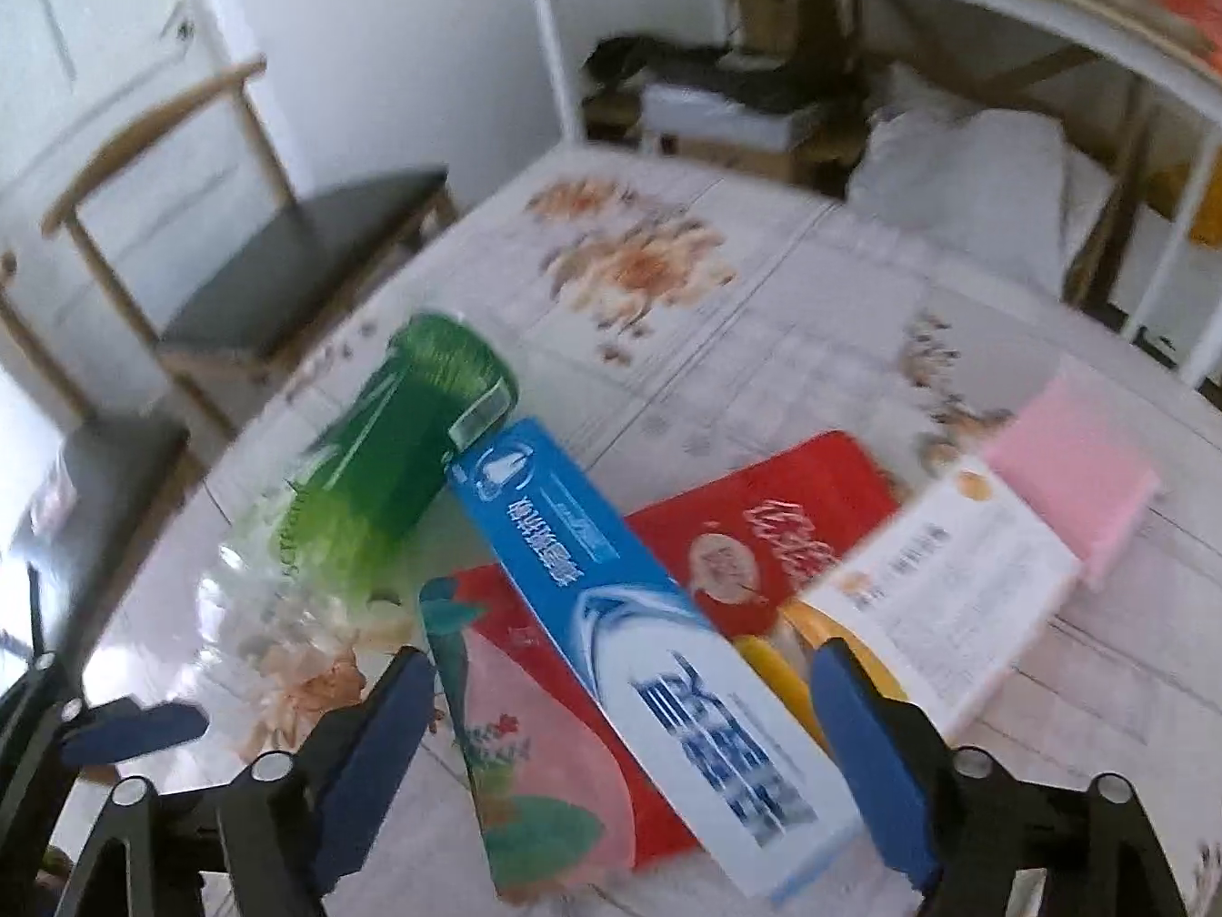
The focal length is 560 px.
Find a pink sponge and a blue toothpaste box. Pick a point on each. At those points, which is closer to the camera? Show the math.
Pink sponge: at (1060, 454), depth ≈ 20.5 cm
Blue toothpaste box: at (757, 791), depth ≈ 14.5 cm
Depths: 14.5 < 20.5
Answer: blue toothpaste box
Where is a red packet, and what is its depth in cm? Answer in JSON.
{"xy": [570, 811], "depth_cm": 17.7}
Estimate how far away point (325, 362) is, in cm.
33.7
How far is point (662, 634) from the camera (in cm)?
17.7
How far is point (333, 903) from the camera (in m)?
0.162
